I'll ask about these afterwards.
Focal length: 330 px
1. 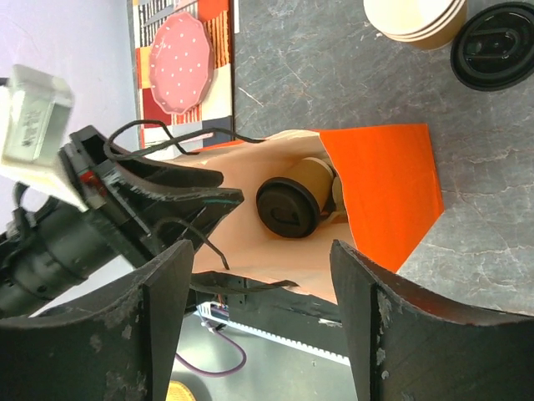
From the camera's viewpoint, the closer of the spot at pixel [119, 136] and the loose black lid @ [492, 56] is the loose black lid @ [492, 56].
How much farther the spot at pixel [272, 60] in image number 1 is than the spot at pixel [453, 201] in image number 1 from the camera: six inches.
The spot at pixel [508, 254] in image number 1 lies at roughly fifteen inches from the camera.
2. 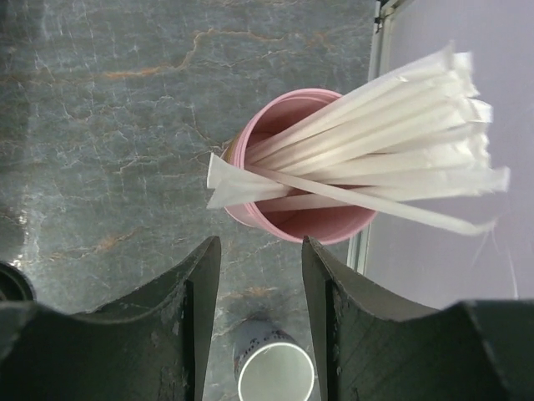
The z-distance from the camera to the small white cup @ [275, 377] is twelve inches.
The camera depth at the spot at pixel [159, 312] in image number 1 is four inches.
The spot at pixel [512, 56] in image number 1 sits thirteen inches from the camera.
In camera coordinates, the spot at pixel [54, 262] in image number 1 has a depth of eight inches.
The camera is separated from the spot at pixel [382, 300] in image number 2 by three inches.
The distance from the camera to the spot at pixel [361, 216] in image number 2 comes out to nine inches.
